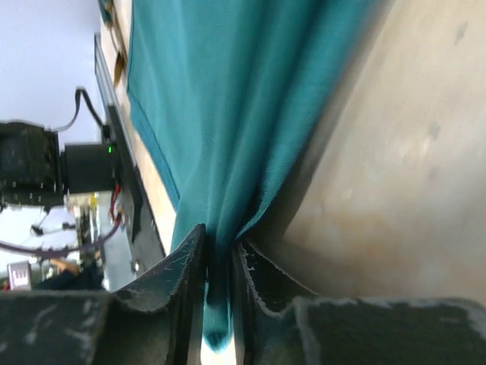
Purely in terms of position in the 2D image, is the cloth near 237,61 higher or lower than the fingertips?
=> In the 2D image, the cloth near 237,61 appears higher than the fingertips.
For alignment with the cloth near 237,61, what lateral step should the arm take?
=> 7 millimetres right, roughly.
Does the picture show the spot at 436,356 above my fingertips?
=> No.
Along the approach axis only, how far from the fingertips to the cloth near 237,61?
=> Estimated 22 millimetres.
